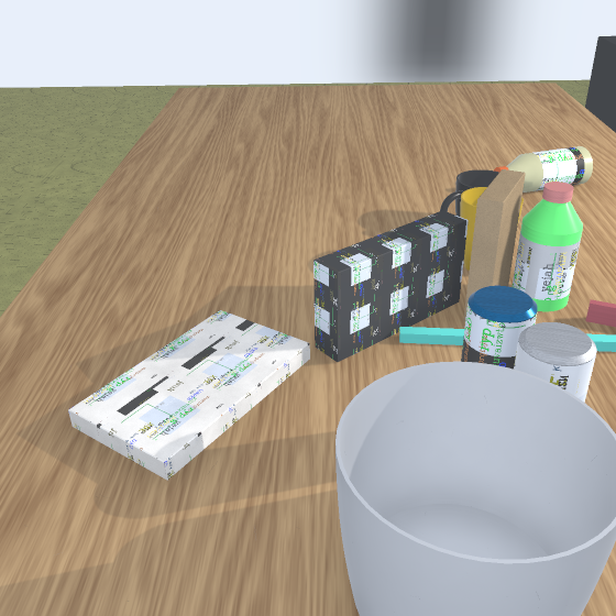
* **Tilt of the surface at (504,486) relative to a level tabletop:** 82°
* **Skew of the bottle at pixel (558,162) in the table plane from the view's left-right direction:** 18°
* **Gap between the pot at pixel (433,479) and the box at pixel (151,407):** 0.159 m
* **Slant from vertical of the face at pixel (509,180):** 89°
